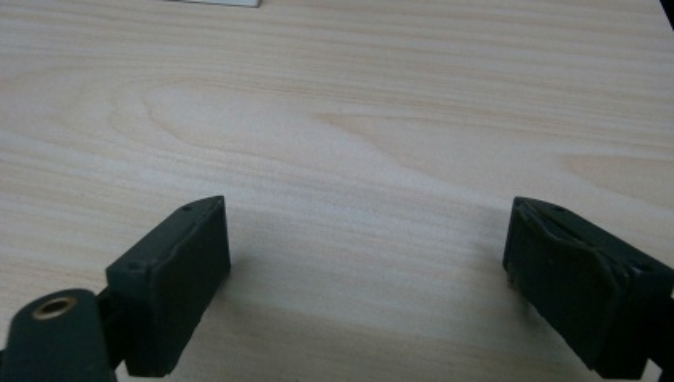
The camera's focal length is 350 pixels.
In the actual world, the spot at pixel (307, 277) is how far from the spot at pixel (673, 229)? Tell me briefly.
=> Going straight from the spot at pixel (307, 277) to the spot at pixel (673, 229) covers 11.2 centimetres.
In the actual world, the spot at pixel (344, 306) is how far from the spot at pixel (573, 261)? Tell me briefly.
=> Going straight from the spot at pixel (344, 306) to the spot at pixel (573, 261) covers 5.5 centimetres.
In the actual world, the spot at pixel (464, 293) is how far from the spot at pixel (501, 209)? Tell me briefly.
=> Going straight from the spot at pixel (464, 293) to the spot at pixel (501, 209) covers 3.1 centimetres.
